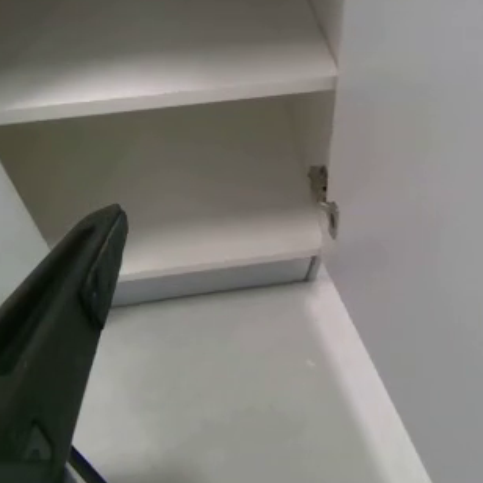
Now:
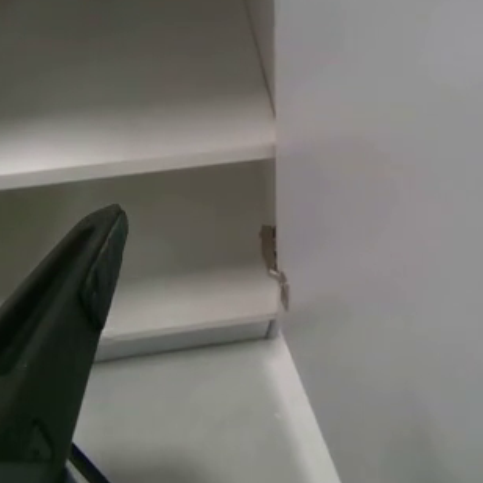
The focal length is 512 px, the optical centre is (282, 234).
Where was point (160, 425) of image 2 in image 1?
[214, 351]
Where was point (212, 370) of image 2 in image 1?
[258, 305]
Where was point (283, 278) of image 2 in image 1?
[333, 206]
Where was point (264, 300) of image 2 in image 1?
[308, 238]
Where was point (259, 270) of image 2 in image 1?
[306, 208]
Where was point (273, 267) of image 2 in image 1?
[322, 199]
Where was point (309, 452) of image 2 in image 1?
[351, 371]
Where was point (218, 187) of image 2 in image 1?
[262, 141]
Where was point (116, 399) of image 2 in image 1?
[173, 329]
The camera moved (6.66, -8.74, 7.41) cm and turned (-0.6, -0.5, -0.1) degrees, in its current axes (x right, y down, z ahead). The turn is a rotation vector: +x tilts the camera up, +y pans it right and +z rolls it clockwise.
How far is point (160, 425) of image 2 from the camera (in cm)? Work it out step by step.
Match in image 1: (214, 351)
Lens distortion: small
With the camera's turn undone = (214, 351) rotated by (0.6, 0.5, 0.1) degrees = (218, 345)
Disparity in y = 345 - 425 = -80 px
Pixels from centre = 345 - 234 = 111 px
Depth = (focal length * move down - pixels from centre * move ahead) / disparity = (512 * (-8.74) - 111 * 7.41) / (-80) = (-4474.88 - 822.51) / (-80) = -5297.39 / (-80) = 66.2 cm
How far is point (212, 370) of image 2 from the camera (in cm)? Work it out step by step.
Match in image 1: (258, 305)
Lens distortion: small
With the camera's turn undone = (258, 305) rotated by (0.6, 0.5, 0.1) degrees = (262, 299)
Disparity in y = 299 - 370 = -71 px
Pixels from centre = 299 - 234 = 65 px
Depth = (focal length * move down - pixels from centre * move ahead) / disparity = (512 * (-8.74) - 65 * 7.41) / (-71) = (-4474.88 - 481.65) / (-71) = -4956.53 / (-71) = 69.8 cm
